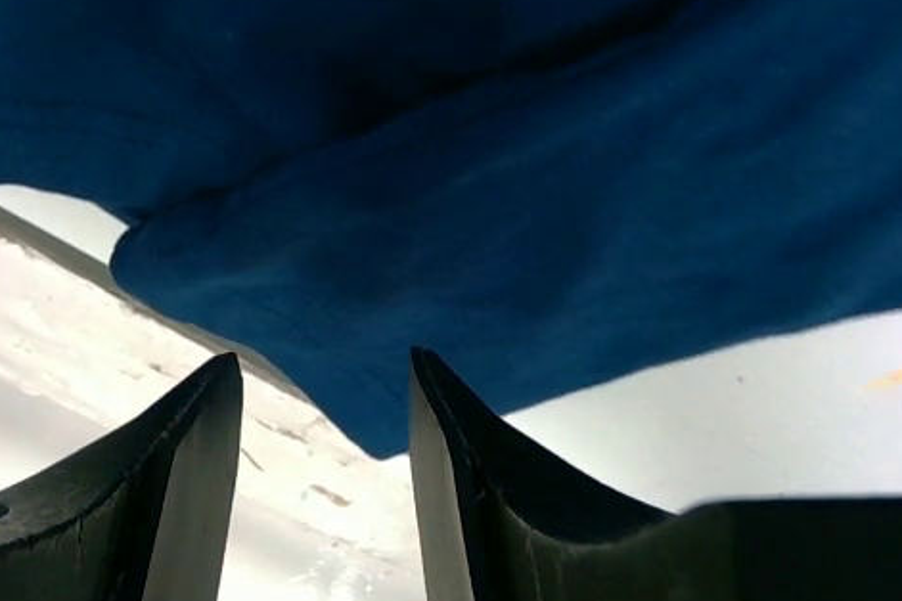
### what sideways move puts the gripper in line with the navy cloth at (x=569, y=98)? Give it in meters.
right: 0.038 meters

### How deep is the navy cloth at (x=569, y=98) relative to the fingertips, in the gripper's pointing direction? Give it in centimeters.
approximately 1.2 centimeters

